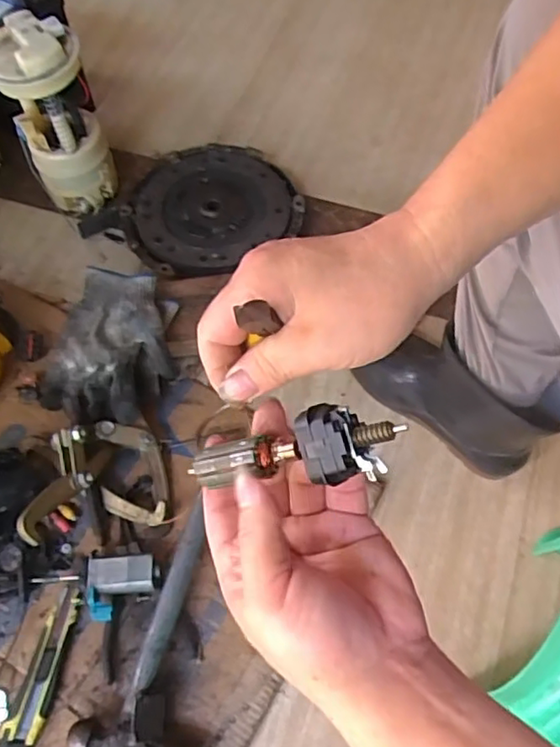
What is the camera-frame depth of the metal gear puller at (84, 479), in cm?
66.3
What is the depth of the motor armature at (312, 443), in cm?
29.7
